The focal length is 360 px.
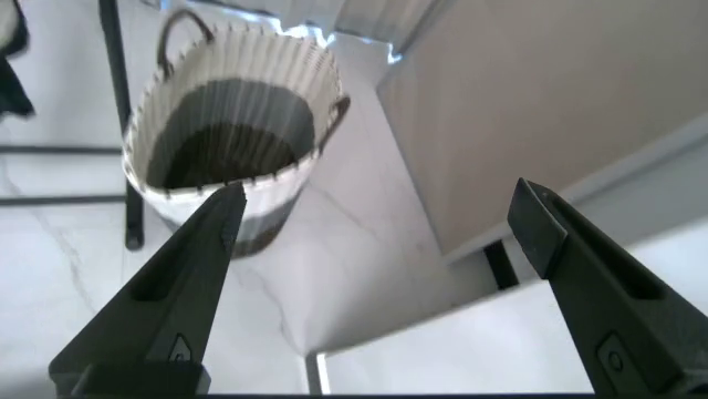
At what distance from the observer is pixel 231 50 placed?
775 mm

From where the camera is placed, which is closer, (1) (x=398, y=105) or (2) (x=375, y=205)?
(2) (x=375, y=205)

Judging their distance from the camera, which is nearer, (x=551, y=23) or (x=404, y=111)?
(x=551, y=23)

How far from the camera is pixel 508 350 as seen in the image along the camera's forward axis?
14.93 inches

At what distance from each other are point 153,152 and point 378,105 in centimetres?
100.2

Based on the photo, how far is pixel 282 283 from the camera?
99.7 cm

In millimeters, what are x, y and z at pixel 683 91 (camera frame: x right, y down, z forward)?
(689, -228, 733)

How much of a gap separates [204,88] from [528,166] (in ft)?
2.87

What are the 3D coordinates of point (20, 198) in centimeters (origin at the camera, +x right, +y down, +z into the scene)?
(-77.5, -0.5, 82.7)

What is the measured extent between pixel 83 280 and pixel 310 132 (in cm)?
63.1

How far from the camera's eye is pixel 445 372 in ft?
1.54

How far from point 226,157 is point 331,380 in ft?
2.18

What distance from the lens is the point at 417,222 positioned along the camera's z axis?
4.241ft

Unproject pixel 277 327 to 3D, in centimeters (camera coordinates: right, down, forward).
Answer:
(-19.6, 33.2, 94.0)

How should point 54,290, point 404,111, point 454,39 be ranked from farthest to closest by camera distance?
point 404,111 > point 454,39 > point 54,290

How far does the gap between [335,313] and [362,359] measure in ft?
1.16

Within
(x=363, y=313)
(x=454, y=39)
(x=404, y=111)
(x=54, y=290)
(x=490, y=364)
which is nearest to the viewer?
(x=490, y=364)

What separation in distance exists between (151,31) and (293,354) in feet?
3.73

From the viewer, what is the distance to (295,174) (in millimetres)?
613

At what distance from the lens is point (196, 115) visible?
2.814 feet

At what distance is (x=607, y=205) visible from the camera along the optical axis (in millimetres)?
903

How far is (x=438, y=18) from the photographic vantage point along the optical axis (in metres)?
1.30

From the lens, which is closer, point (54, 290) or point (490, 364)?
point (490, 364)
